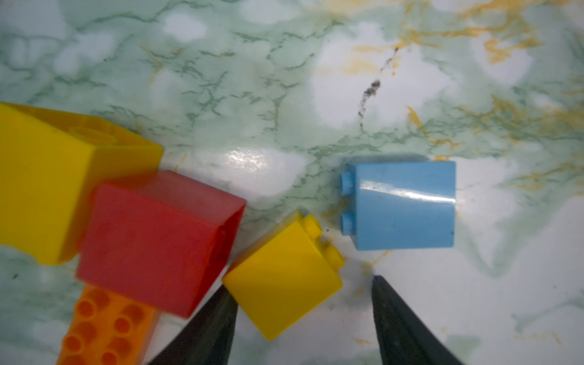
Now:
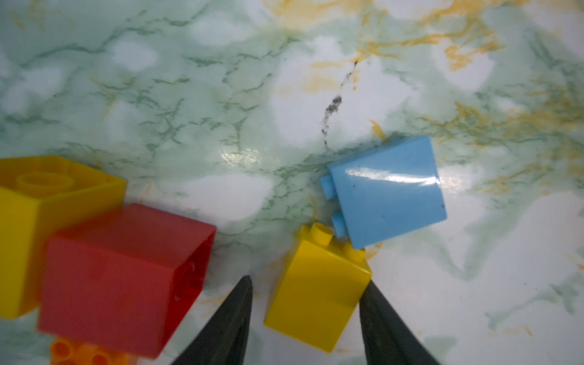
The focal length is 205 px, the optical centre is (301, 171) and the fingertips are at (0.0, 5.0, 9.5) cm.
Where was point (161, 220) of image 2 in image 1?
[196, 187]
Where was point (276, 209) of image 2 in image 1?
[307, 188]
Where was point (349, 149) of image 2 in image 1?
[384, 133]
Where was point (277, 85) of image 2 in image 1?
[318, 65]
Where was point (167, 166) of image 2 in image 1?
[204, 136]
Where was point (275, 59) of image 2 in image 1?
[319, 40]
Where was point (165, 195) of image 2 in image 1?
[199, 165]
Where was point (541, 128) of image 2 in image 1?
[577, 127]
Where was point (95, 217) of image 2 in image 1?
[136, 175]
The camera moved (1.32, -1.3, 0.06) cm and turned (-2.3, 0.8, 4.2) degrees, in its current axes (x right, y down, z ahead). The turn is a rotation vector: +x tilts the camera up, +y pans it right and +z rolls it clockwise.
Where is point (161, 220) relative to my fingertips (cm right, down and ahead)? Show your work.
Same point in image 1: (196, 187)
Lens distortion: small
Corrected for the turn = (196, 187) rotated by (2.3, -0.8, -4.2) degrees = (194, 187)
Shift in x = 194 - 161 = 33 px
Pixels from centre = 194 - 301 = -107 px
Depth = (focal length × move right - pixels from centre × move ahead) / shift = (205 × 1.32 - (-107) × 0.06) / 33 = (270.6 - (-6.42)) / 33 = 277.02 / 33 = 8.4 cm
Right of the camera = (x - centre x) × depth / focal length = (161 - 301) × 8.4 / 205 = -5.7 cm
Down from the camera = (y - centre y) × depth / focal length = (220 - 171) × 8.4 / 205 = 2.0 cm
Offset = (right, down, depth) - fingertips = (-5.7, 2.0, 8.4) - (0.0, 5.0, 9.5) = (-5.7, -3.0, -1.1) cm
Between the fingers? no
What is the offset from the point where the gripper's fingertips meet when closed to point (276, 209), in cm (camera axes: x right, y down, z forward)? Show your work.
Same point in image 1: (307, 188)
Lens distortion: small
Corrected for the turn = (307, 188) rotated by (2.3, -0.8, -4.2) degrees = (305, 179)
Shift in y = 179 - 209 = -30 px
Pixels from centre = 179 - 171 = 8 px
Depth = (focal length × move down - pixels from centre × move ahead) / shift = (205 × (-1.3) - 8 × 0.06) / (-30) = (-266.5 - 0.48) / (-30) = -266.98 / (-30) = 8.9 cm
Right of the camera = (x - centre x) × depth / focal length = (276 - 301) × 8.9 / 205 = -1.1 cm
Down from the camera = (y - centre y) × depth / focal length = (209 - 171) × 8.9 / 205 = 1.6 cm
Offset = (right, down, depth) - fingertips = (-1.1, 1.6, 8.9) - (0.0, 5.0, 9.5) = (-1.1, -3.4, -0.6) cm
Between the fingers? no
